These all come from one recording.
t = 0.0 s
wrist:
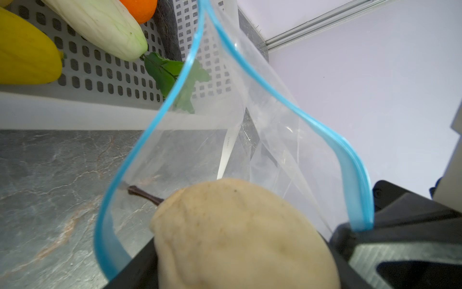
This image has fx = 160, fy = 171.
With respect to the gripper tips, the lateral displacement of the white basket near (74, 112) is 3.1 in to the left.
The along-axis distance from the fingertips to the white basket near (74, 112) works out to 0.8 in.
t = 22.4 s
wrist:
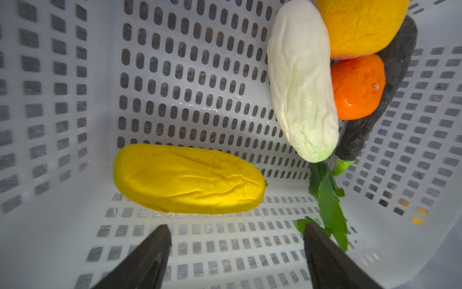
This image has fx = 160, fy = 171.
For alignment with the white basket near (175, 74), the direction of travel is left.
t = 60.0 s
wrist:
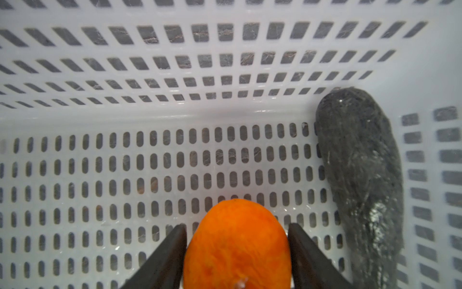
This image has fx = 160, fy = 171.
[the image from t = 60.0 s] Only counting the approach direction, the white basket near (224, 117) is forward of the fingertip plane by 2.1 in.
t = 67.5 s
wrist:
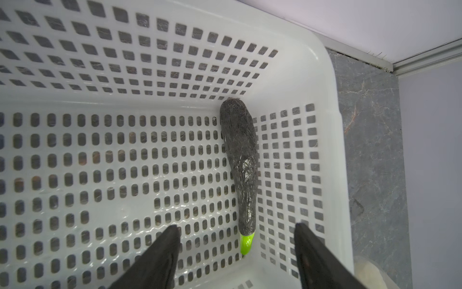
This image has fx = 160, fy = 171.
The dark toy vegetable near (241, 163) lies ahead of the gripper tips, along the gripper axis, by 3.4 in.
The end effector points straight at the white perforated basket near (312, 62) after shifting 2.6 in to the right and 3.2 in up.
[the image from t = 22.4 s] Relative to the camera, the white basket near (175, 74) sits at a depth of 5.3 in.
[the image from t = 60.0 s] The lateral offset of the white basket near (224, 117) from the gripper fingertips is 0.2 in to the left.
